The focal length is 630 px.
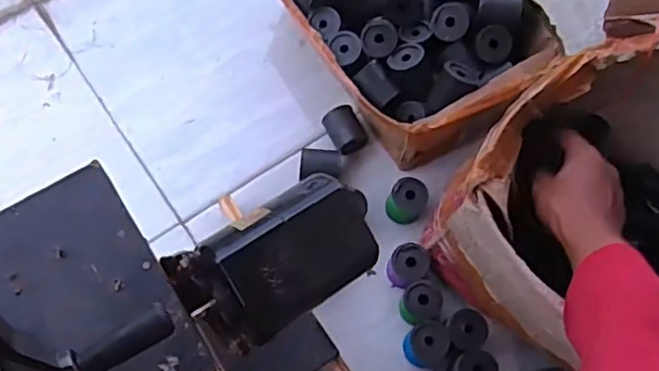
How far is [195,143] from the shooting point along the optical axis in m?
0.81

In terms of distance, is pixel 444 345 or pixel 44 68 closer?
pixel 444 345

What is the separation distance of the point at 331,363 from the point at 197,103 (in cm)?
38.4

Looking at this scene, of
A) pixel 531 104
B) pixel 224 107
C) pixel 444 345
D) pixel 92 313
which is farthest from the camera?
pixel 224 107

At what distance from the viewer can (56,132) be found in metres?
0.81

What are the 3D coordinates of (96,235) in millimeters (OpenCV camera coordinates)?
(-135, 29, 362)

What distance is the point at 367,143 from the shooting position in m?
0.83

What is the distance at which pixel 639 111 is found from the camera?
706mm

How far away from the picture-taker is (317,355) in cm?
66.4

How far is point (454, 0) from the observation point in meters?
0.75

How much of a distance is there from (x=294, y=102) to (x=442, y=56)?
217 millimetres

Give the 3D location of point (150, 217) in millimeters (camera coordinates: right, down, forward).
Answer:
(-218, 39, 763)

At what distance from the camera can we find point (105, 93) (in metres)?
0.84

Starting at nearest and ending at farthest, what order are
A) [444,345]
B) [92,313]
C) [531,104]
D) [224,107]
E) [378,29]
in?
1. [92,313]
2. [531,104]
3. [444,345]
4. [378,29]
5. [224,107]

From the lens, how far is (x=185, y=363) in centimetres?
33.6

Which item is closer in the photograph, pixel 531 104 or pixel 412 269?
pixel 531 104

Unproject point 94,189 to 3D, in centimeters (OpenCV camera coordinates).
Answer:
(-14.1, 0.3, 37.6)

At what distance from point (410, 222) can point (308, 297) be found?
438 millimetres

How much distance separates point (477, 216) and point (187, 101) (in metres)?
0.44

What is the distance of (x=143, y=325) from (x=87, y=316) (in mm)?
76

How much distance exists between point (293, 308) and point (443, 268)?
398 mm

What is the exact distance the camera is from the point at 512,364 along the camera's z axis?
72.0 cm
